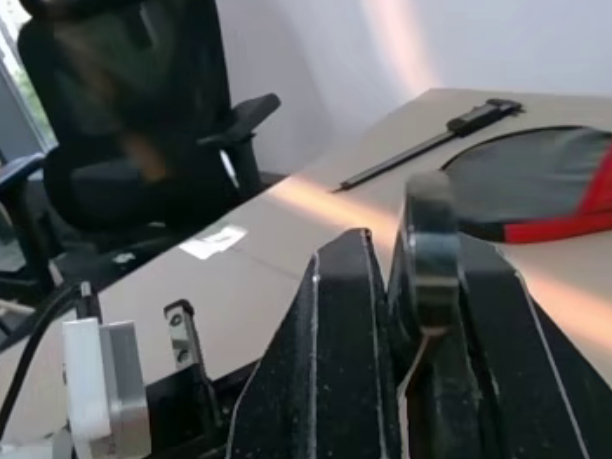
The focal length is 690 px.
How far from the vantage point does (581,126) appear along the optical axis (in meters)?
0.642

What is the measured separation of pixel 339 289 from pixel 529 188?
54.5 centimetres

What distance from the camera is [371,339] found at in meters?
0.069

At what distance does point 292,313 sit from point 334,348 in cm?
1.0

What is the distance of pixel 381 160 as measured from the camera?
2.612 feet

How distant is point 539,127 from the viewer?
671mm

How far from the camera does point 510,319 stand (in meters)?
0.073

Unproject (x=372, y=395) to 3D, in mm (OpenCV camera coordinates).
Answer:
(6, 15, 63)

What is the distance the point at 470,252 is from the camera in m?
0.083

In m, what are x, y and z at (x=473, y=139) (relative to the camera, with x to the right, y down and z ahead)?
(0.186, -0.099, 0.752)

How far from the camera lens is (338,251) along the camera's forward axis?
84mm

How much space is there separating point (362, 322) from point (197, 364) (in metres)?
0.256

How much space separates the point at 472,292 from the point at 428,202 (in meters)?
0.013

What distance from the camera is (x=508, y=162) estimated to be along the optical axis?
637 mm

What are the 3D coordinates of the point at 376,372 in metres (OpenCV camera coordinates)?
(0.007, 0.013, 0.065)

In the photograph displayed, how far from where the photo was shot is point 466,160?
67.5 centimetres
